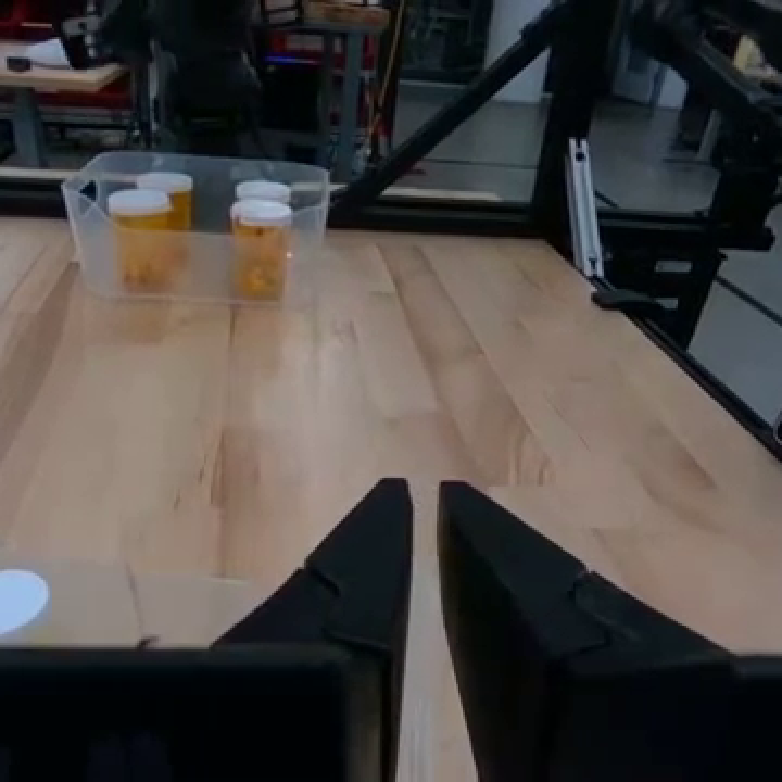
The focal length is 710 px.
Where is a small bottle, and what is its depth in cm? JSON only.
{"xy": [261, 218], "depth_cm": 51.4}
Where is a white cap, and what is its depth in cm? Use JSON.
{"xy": [1, 600], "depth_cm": 20.6}
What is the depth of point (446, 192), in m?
0.833
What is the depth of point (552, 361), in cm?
52.5
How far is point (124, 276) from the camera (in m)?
0.536
